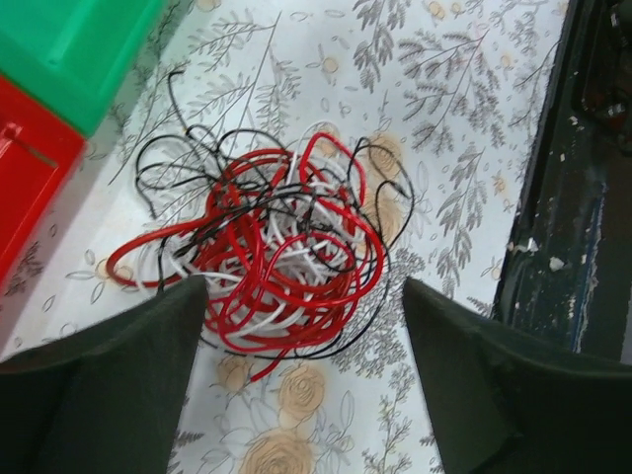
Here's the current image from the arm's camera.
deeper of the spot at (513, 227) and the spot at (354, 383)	the spot at (513, 227)
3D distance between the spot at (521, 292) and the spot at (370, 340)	0.13 meters
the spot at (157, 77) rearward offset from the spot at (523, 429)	0.13 meters
